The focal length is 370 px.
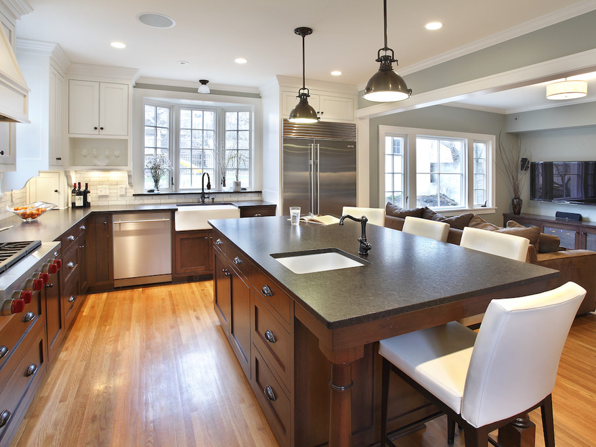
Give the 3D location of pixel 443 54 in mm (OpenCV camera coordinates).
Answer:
(1524, -1764, 3802)

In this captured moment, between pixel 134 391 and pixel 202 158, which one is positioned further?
pixel 202 158

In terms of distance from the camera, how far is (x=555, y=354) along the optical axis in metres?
1.24

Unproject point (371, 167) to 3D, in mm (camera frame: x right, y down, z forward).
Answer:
(1161, -883, 5768)

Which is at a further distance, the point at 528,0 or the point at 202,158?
the point at 202,158

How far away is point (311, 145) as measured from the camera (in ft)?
16.3

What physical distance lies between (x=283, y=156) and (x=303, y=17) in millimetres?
2034

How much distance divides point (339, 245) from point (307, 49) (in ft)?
8.15

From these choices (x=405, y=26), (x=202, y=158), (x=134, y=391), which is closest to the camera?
(x=134, y=391)

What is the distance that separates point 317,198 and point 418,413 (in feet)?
11.6

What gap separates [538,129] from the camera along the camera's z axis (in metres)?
6.82

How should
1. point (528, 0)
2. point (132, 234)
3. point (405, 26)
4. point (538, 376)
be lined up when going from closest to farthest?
point (538, 376)
point (528, 0)
point (405, 26)
point (132, 234)

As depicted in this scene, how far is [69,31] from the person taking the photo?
3312mm

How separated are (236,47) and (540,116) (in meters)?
5.95

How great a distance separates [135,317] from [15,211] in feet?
4.43

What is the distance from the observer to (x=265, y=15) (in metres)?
2.99

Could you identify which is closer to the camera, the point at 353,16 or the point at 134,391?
the point at 134,391

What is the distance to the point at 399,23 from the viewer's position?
3.09 meters

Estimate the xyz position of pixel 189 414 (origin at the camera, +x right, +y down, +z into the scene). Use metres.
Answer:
(-0.60, 1.06, 2.05)

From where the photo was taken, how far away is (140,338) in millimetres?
3016

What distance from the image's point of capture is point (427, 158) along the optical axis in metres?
6.60

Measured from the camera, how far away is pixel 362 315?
115 centimetres

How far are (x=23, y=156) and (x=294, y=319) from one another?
3422mm
